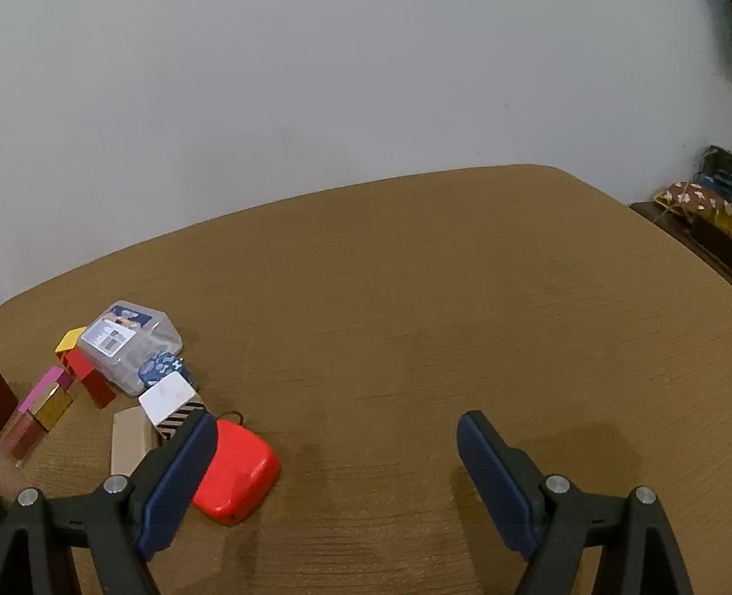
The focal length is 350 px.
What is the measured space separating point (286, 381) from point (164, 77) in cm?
45.5

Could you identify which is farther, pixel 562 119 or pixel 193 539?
pixel 562 119

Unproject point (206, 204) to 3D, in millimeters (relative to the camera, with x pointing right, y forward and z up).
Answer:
(-244, 483, 147)

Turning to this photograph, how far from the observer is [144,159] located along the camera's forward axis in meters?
0.419

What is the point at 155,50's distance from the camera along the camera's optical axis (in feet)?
1.064

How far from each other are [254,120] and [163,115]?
0.140 m

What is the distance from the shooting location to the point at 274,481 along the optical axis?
14.6 cm

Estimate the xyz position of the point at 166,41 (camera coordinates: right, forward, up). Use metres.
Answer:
(-0.264, 0.321, 0.360)

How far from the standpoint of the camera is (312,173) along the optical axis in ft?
1.585

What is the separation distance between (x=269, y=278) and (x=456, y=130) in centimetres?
35.9

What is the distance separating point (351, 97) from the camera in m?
0.421

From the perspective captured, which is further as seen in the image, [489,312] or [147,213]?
[147,213]

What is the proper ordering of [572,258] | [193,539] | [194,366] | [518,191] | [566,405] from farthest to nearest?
[518,191]
[572,258]
[194,366]
[566,405]
[193,539]

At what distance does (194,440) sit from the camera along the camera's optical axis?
8.7 cm

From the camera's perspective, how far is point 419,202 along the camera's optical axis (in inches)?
15.77

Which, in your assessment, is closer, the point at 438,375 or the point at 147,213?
the point at 438,375

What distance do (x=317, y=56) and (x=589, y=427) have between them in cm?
48.7

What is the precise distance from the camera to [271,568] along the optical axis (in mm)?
113

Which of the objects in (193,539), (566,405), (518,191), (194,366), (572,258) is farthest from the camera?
(518,191)

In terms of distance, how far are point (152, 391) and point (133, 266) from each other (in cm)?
30.2

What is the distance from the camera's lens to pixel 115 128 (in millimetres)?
377

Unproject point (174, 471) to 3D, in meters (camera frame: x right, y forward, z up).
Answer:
(-0.049, 0.072, -0.045)

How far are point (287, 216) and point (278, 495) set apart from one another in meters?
0.340
